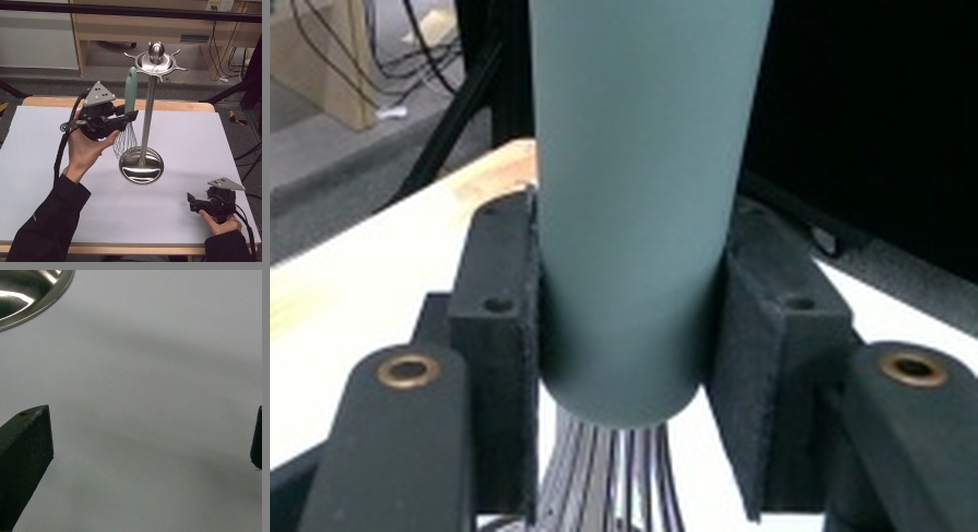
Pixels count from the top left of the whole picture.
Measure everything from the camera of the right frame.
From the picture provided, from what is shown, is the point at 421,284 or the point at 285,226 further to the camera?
the point at 285,226

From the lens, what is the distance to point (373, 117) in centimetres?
169.6

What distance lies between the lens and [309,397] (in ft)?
1.344

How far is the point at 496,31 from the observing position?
1.372 meters

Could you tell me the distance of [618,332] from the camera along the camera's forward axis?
3.58 inches

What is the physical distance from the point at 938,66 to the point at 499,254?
921 millimetres

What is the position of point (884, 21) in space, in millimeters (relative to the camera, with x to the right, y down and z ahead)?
(308, -291, 897)

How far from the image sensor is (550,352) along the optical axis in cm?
9.7

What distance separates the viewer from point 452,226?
1.785 feet

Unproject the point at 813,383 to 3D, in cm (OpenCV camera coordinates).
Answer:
(1.9, 1.2, 8.1)

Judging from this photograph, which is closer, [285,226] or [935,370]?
[935,370]

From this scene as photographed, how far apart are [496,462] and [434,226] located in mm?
487

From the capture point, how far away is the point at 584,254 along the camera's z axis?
86 millimetres

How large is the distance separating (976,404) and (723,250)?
0.034m

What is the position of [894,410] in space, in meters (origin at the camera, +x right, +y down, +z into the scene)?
(0.023, 0.012, 0.068)

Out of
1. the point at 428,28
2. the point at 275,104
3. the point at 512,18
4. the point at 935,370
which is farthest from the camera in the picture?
the point at 428,28

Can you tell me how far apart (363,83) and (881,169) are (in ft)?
3.776

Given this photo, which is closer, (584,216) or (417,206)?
(584,216)

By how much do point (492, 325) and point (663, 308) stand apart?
2.4 centimetres

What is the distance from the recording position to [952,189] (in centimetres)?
97.3

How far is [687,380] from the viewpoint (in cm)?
9.8

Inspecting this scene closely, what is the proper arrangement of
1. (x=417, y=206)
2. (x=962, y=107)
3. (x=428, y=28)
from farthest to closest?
(x=428, y=28) > (x=962, y=107) > (x=417, y=206)

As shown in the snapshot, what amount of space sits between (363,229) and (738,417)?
499mm
